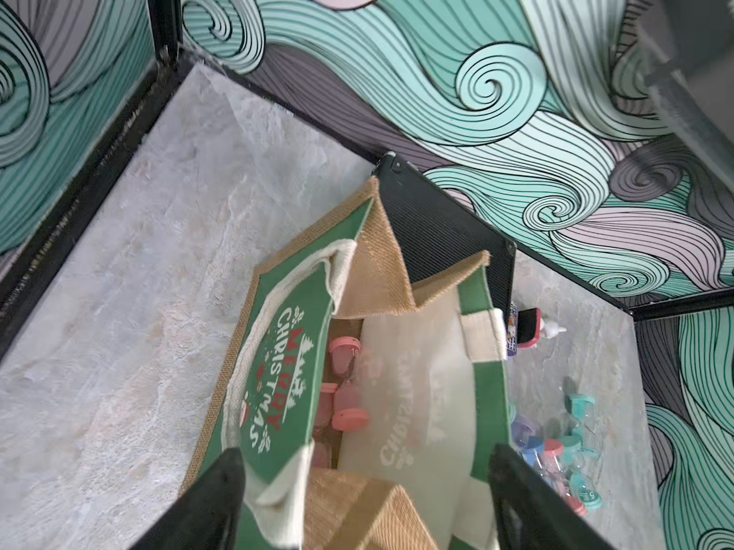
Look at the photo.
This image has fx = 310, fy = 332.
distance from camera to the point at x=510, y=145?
528 mm
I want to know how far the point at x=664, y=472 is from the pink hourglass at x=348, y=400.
853 mm
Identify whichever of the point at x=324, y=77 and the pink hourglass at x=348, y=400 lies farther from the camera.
the point at x=324, y=77
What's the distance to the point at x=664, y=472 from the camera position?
715 mm
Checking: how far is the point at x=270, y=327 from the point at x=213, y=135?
322 mm
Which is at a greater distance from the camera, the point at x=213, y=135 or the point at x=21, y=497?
the point at x=213, y=135
